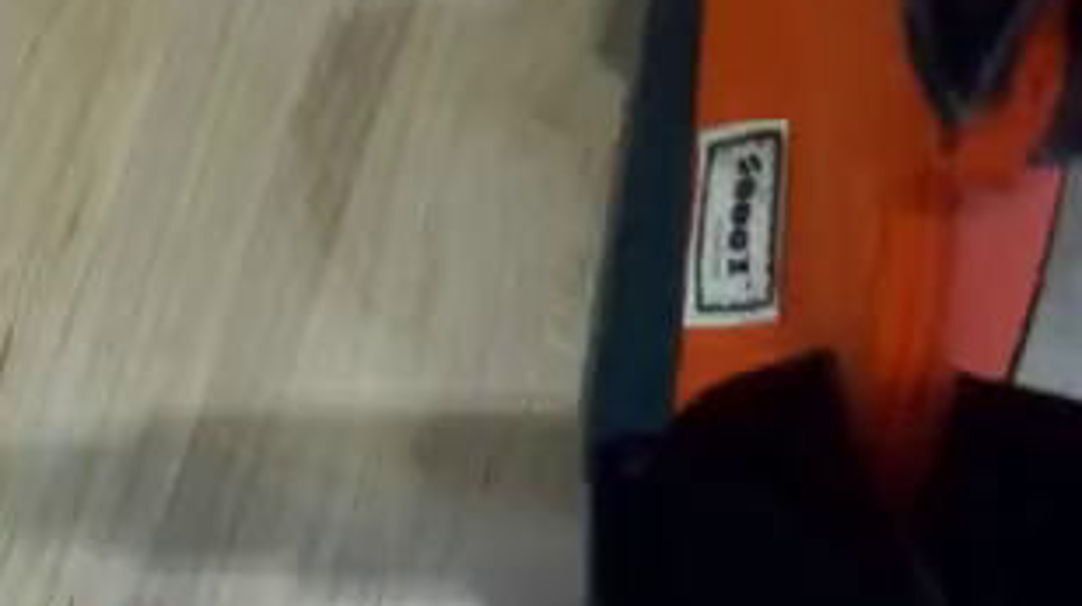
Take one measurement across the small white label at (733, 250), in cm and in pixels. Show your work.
Actual size ~ 3.2 cm
Edge pixels: (729, 323), (741, 123)
Apparent size = sqrt((741 - 729)**2 + (323 - 123)**2) = 200 px
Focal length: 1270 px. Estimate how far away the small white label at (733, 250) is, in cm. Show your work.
Distance from the camera = focal length * actual size / apparent size = 1270 * 3.2 / 200 = 20.3 cm
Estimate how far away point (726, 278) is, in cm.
20.6
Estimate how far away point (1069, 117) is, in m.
0.17
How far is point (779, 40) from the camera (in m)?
0.20
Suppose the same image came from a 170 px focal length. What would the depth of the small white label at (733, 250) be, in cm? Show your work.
Distance from the camera = focal length * actual size / apparent size = 170 * 3.2 / 200 = 2.7 cm
